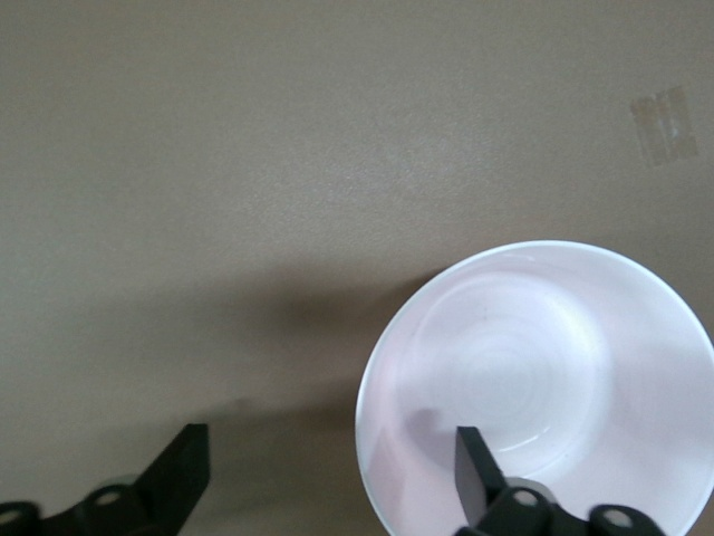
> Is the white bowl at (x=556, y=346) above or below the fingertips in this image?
above
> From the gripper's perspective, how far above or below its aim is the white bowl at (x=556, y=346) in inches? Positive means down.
-1.2
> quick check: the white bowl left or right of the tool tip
right
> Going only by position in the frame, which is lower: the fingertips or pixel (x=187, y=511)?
pixel (x=187, y=511)
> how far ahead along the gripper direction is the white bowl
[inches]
0.5
